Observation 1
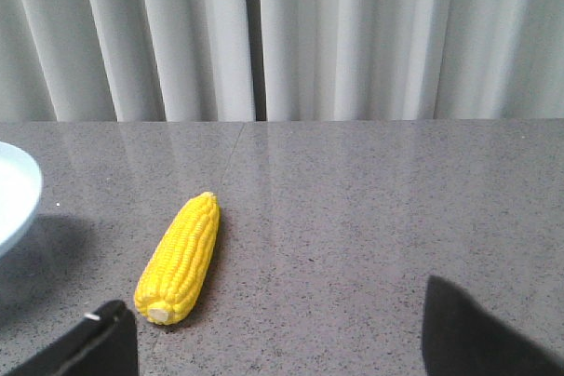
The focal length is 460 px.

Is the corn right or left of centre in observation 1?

left

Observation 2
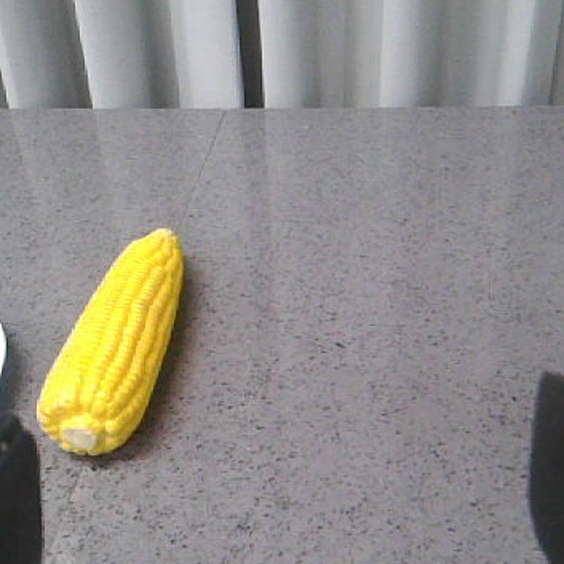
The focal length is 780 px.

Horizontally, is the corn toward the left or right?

left

